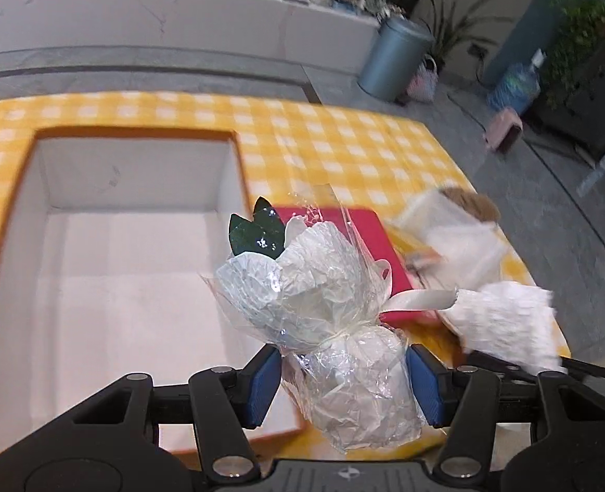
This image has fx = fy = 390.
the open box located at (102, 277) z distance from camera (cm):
35
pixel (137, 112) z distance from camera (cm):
53
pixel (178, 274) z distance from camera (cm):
39
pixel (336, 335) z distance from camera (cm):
13
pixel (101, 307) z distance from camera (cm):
33
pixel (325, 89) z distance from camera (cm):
166
